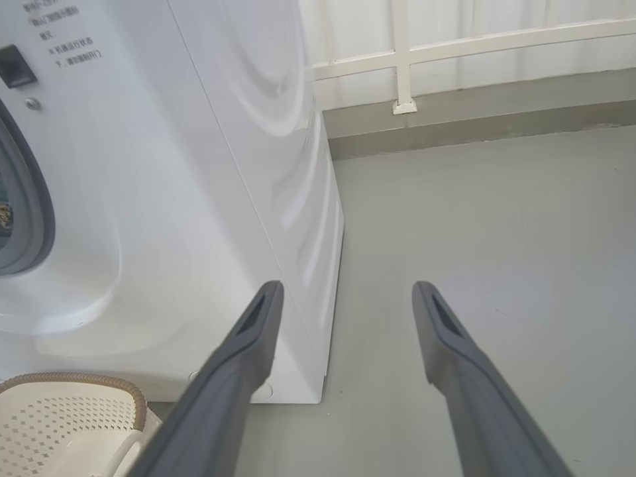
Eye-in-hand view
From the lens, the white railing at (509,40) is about eighty-two centimetres away.
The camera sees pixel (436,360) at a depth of eight centimetres.
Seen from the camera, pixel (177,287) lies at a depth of twenty-nine centimetres.
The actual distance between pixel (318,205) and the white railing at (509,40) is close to seventy-seven centimetres.
